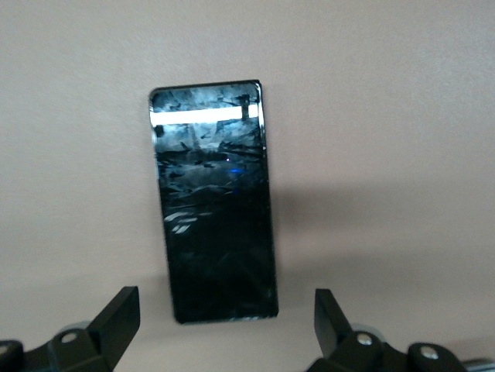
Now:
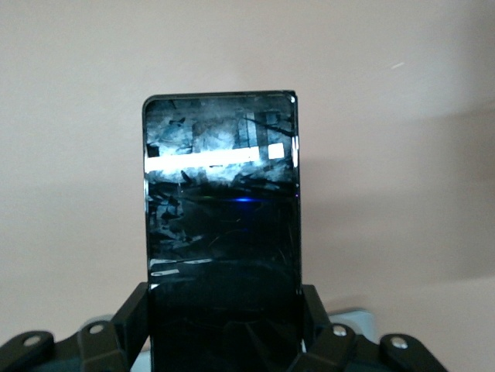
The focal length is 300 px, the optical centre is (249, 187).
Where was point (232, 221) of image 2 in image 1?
moved
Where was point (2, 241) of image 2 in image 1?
out of view
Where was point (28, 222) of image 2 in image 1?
out of view
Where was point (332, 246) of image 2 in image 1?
[449, 256]
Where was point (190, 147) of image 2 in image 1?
moved
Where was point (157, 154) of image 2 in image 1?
moved
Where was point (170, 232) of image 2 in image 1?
moved
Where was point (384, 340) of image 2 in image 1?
on the gripper
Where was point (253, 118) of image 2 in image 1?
moved
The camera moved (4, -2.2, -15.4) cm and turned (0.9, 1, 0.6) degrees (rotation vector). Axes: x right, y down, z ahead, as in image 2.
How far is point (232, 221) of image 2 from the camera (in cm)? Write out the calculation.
Same point in image 1: it moved, so can't triangulate
Depth ≈ 14.9 cm
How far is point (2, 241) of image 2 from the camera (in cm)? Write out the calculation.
Same point in image 1: out of view, so can't triangulate
Depth ≈ 34.8 cm
